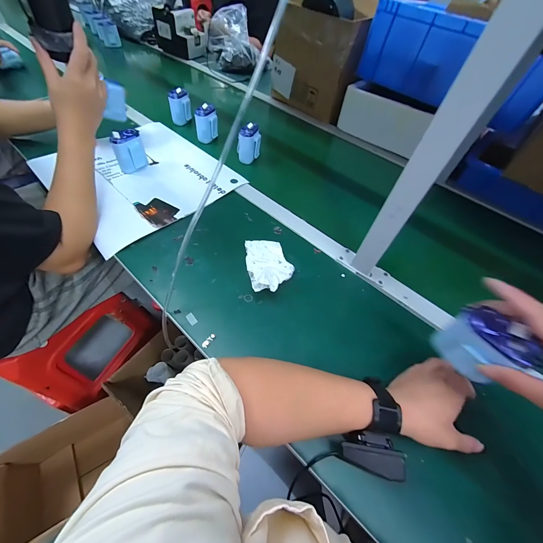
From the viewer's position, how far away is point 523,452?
1.003 feet

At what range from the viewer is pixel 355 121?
0.772 meters

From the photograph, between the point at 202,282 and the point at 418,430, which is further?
the point at 202,282

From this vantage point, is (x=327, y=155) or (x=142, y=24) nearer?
(x=327, y=155)

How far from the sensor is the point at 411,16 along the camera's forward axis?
24.14 inches

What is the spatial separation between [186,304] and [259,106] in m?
0.949

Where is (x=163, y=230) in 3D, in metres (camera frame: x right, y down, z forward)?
(-0.220, -0.083, 0.503)

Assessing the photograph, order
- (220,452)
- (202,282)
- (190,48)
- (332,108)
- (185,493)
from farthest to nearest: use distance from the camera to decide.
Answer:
(190,48) > (332,108) > (202,282) > (220,452) > (185,493)

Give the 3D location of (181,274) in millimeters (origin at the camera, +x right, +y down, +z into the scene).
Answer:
(-163, 5, 450)

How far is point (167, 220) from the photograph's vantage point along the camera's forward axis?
51.8cm

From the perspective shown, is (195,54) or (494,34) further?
(195,54)

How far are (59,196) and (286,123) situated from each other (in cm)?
81.5

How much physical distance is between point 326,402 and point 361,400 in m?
0.043

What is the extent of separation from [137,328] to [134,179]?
1.752 feet

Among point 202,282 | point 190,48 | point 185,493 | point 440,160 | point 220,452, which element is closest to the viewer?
point 185,493

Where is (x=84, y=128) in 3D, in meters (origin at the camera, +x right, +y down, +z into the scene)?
(-0.333, -0.256, 0.433)

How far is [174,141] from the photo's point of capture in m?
0.693

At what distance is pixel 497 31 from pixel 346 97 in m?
0.636

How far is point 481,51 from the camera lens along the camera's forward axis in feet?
0.751

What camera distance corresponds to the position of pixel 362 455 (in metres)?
0.303

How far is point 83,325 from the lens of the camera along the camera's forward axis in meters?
0.718

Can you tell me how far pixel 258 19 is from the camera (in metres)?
1.407

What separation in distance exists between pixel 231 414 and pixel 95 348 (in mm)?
1069
